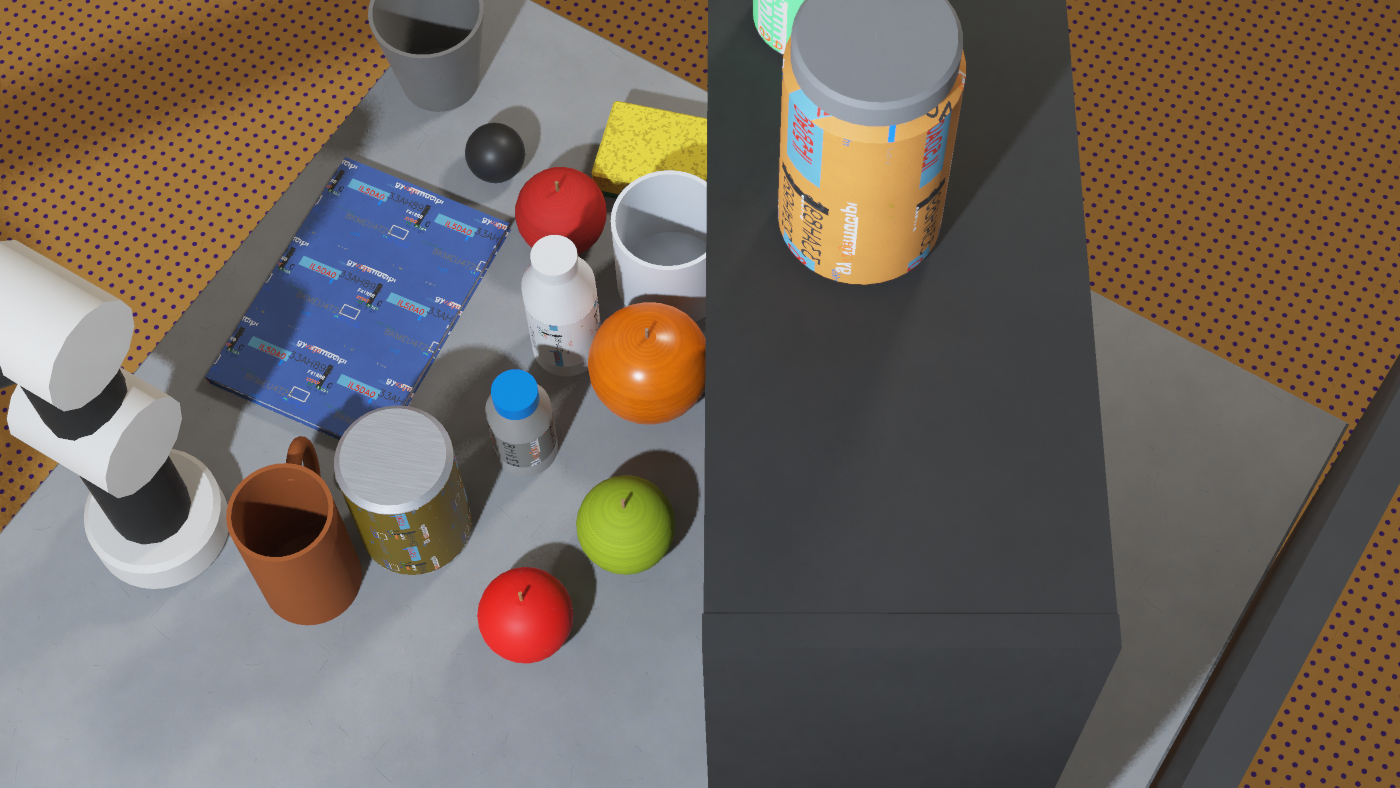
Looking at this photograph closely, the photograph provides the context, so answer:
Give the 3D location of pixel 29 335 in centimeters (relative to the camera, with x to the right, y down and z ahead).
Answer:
(-35.4, -3.1, 112.7)

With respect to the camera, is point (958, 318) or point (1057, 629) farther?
point (958, 318)

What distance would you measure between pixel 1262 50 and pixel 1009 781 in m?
1.763

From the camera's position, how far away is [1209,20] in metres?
2.586

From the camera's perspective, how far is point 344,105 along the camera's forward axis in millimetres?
2551

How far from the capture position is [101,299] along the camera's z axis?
114.1cm

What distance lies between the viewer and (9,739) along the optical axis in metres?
1.354

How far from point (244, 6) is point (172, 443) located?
4.737ft

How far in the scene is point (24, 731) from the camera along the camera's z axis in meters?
1.357

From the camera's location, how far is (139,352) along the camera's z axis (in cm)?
240.7

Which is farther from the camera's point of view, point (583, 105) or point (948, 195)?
point (583, 105)

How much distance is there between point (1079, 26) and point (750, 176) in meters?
1.753

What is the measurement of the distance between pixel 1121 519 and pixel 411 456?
468mm

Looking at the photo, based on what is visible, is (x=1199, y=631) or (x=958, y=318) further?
(x=1199, y=631)

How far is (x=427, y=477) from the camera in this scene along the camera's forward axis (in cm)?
131.0

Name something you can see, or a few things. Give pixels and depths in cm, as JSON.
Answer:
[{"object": "jar", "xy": [868, 133], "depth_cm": 79.6}, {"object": "mug", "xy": [662, 237], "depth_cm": 150.6}]

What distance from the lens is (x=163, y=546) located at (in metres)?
1.374

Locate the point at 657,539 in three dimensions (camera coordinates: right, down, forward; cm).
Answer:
(-2.7, 9.3, 135.8)
